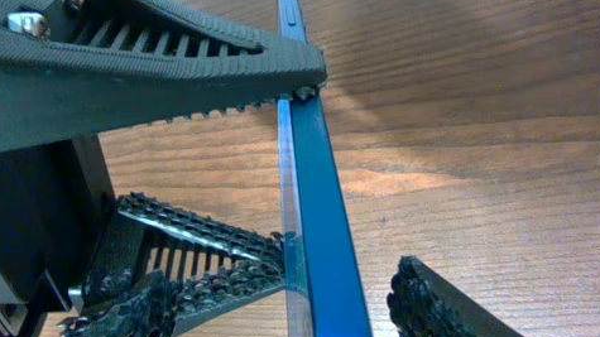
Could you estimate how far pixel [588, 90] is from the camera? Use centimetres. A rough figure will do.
Looking through the camera, pixel [588, 90] is about 24 centimetres away.

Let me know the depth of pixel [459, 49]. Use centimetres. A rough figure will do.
Relative to the camera, pixel [459, 49] sits at a depth of 28 centimetres.

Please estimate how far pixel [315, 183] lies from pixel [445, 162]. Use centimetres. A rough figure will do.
The segment joining pixel [315, 183] and pixel [445, 162] has a length of 22 centimetres.

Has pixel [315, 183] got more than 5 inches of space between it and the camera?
Nope

